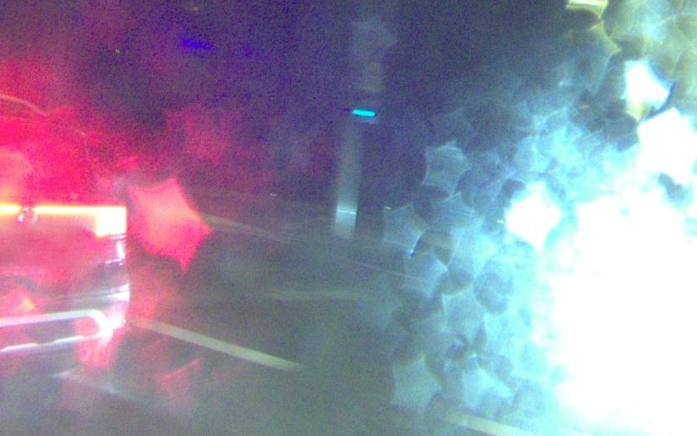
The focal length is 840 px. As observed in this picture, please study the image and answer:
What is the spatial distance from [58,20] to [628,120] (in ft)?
160

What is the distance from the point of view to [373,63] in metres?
16.7

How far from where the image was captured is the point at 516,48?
7740cm

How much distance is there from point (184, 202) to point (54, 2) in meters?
11.6

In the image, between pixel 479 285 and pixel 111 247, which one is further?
pixel 479 285

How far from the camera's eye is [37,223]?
389 cm

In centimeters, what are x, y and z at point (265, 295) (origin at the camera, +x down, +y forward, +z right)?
(75, 883, -83)

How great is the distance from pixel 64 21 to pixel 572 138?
47.3 meters

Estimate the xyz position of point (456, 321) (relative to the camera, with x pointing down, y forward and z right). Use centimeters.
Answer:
(105, 888, 116)

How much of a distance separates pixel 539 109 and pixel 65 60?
153 ft

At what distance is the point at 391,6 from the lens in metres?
16.4

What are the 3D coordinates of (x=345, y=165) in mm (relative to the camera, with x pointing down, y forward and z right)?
(-994, 16567, -27)

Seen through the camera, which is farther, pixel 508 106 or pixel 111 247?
pixel 508 106

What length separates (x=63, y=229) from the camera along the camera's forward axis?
159 inches

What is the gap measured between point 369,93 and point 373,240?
115 inches

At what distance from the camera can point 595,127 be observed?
61.8 m

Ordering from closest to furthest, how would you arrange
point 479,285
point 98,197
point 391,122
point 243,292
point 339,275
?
1. point 98,197
2. point 243,292
3. point 339,275
4. point 479,285
5. point 391,122

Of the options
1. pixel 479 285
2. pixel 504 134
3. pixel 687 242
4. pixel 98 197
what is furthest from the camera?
pixel 504 134

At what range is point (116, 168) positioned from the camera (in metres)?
4.40

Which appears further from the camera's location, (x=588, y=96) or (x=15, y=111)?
(x=588, y=96)

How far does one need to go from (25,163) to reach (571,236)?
65216 millimetres

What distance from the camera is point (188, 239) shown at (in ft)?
42.1

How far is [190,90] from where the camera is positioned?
238 ft
